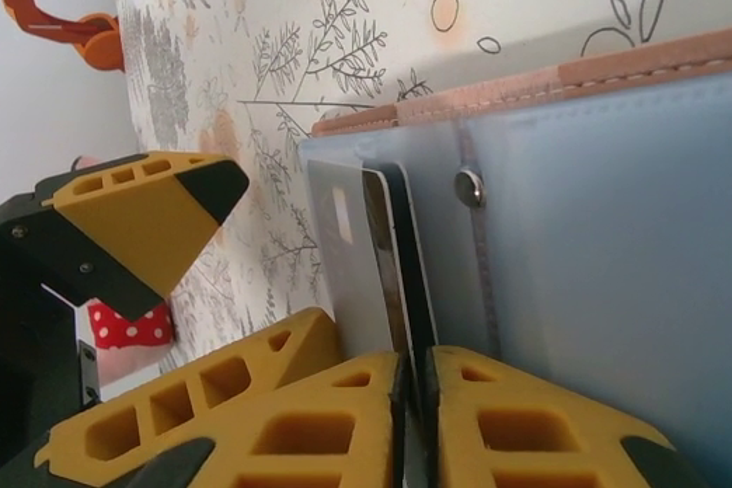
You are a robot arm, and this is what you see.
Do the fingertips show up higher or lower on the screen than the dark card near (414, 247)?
Lower.
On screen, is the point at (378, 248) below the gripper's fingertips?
No.
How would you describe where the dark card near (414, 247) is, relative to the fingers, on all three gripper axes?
Left: 0 millimeters / up: 15 millimeters / forward: 16 millimeters.
